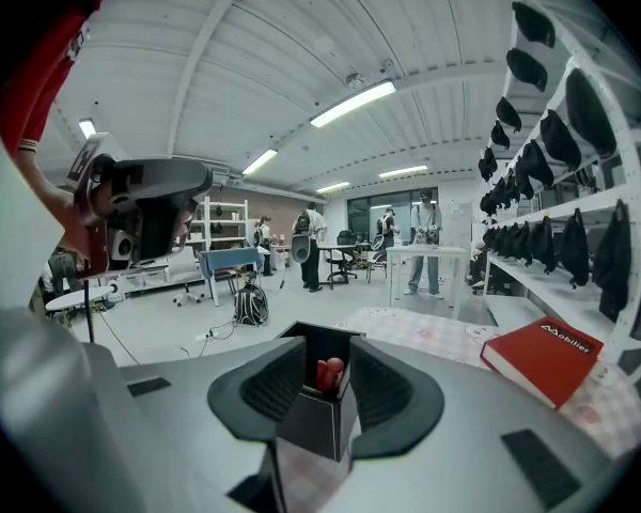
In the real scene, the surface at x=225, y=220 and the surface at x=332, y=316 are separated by 11.6 ft, point to point.
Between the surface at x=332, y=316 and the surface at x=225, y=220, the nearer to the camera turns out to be the surface at x=332, y=316.
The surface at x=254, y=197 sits 15.5 ft from the camera.
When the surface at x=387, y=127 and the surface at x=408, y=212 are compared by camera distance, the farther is the surface at x=408, y=212.
